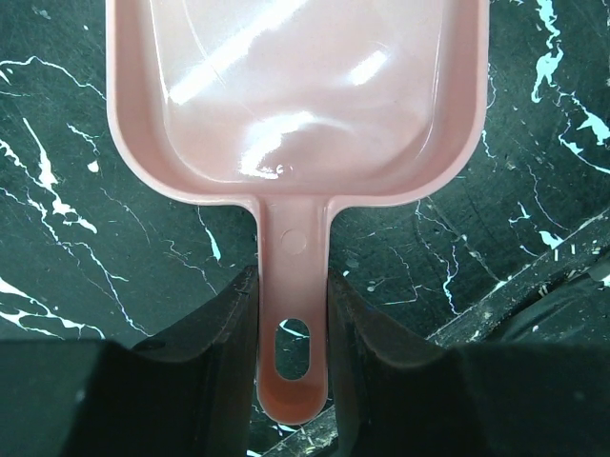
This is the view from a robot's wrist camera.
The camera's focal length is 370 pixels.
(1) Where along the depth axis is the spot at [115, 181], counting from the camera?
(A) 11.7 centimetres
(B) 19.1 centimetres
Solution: (B) 19.1 centimetres
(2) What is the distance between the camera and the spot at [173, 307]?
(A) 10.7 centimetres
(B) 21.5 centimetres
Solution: (B) 21.5 centimetres
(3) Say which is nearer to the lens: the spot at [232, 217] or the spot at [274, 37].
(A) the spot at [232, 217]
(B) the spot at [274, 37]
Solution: (B) the spot at [274, 37]
